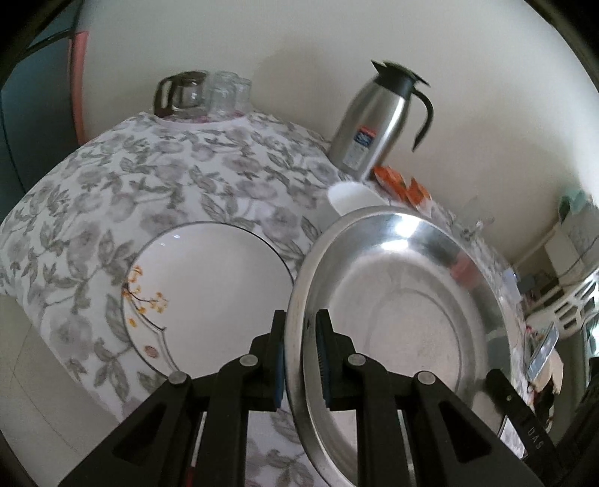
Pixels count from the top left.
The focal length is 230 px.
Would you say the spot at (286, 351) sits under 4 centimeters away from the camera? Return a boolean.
false
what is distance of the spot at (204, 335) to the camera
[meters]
0.209 meters
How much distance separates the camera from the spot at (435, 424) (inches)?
1.7 inches
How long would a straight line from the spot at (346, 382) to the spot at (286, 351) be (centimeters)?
3.3 centimeters
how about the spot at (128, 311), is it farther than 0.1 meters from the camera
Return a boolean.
true
